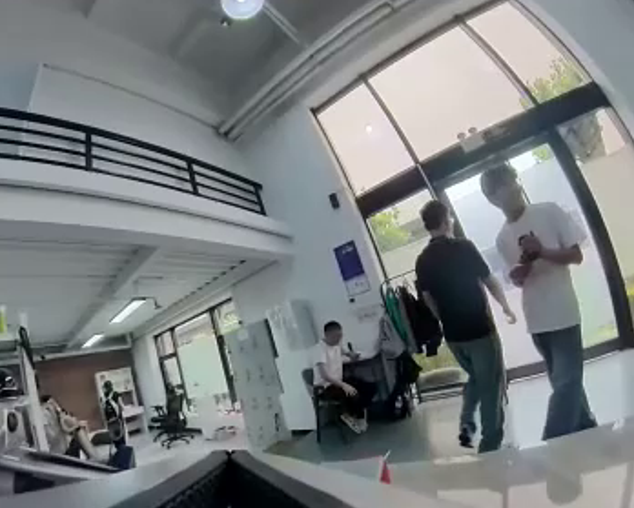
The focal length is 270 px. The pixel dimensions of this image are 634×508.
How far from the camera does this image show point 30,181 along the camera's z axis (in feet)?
4.334

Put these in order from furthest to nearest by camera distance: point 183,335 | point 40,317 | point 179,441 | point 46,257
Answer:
point 183,335 → point 179,441 → point 40,317 → point 46,257

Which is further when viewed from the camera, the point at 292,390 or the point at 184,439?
the point at 184,439

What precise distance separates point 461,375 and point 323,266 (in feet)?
7.335

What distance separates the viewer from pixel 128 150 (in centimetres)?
263.7

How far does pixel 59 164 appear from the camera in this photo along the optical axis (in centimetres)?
182.2

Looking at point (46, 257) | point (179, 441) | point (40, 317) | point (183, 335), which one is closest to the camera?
point (46, 257)

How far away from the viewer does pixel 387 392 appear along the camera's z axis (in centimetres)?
312.5

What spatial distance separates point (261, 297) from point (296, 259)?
2.751 ft

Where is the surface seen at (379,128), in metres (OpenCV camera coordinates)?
(0.932, -1.773, 4.030)

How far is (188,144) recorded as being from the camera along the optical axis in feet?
11.983

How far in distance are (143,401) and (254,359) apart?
2.980 m

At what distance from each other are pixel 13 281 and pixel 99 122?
2.214 meters

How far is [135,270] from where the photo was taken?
2.781 metres

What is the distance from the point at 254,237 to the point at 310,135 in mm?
1929

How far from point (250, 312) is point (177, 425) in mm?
2775

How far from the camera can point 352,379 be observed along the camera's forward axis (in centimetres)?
284.8

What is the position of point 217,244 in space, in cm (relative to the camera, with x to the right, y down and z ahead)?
(-105.9, -12.5, 288.8)

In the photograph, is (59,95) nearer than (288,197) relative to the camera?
Yes

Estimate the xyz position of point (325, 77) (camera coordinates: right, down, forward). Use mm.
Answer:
(251, -2731, 4202)

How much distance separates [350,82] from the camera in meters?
4.305

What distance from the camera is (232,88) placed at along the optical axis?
4855 mm
